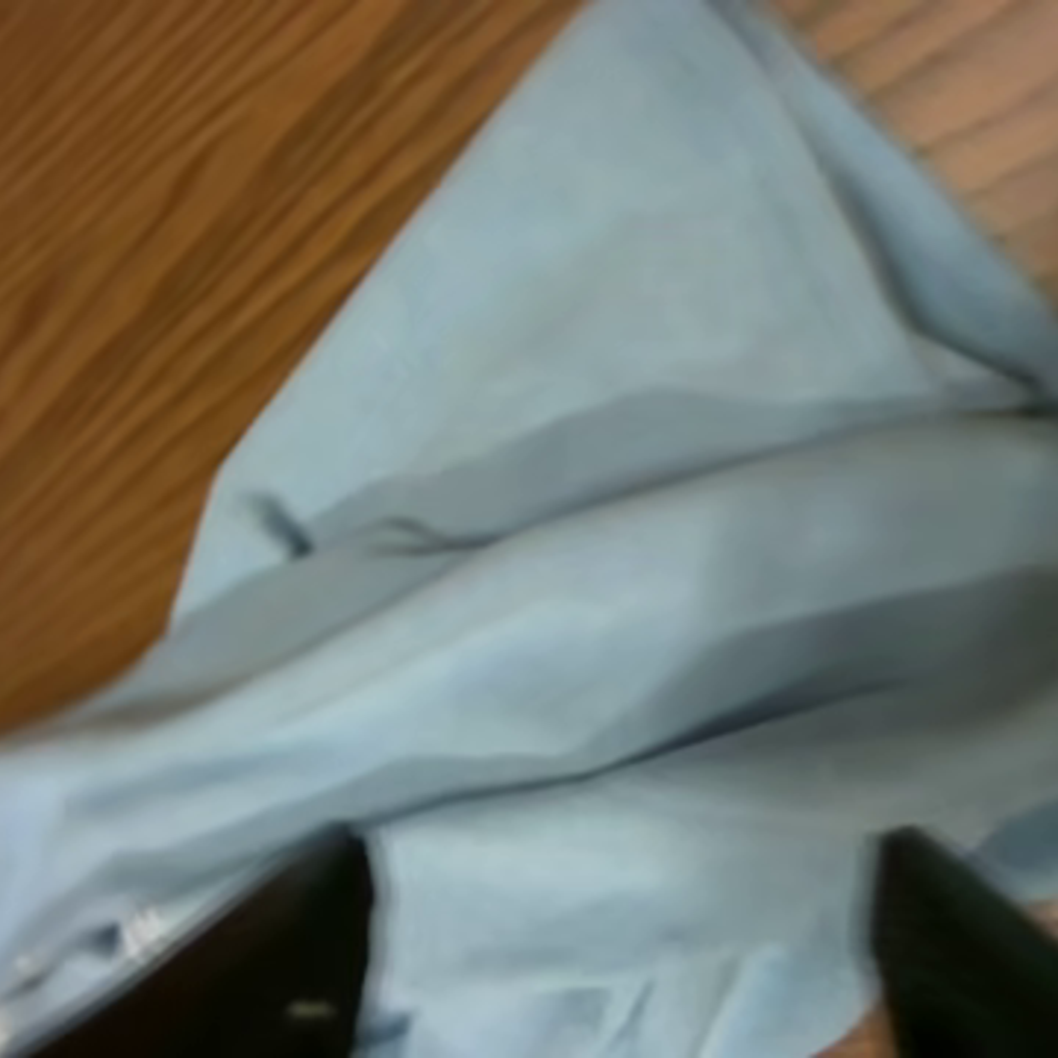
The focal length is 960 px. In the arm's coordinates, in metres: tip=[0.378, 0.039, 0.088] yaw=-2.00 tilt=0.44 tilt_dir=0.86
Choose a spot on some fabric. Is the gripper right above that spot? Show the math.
Fabric: at (768, 586)
Going straight down, the gripper lands at: (813, 598)
Error right in the picture ≈ -0.007 m
Error up in the picture ≈ 0.001 m
Picture right, in the arm's axes = (cos(yaw), sin(yaw)) = (cos(-2.00), sin(-2.00)) = (-0.416, -0.909)
Picture up, in the arm's axes = (-sin(yaw), cos(yaw)) = (0.909, -0.416)
Move = error right * picture right + error up * picture up = -0.007 * (-0.416, -0.909) + 0.001 * (0.909, -0.416) = (0.004, 0.006) m
Goal = tip + move = (0.378, 0.039) + (0.004, 0.006) = (0.382, 0.045) m
Length of the move = sqrt(0.004^2 + 0.006^2) = 0.007 m
Lined up (within 0.02 m)? 0.007 < 0.02, so yes
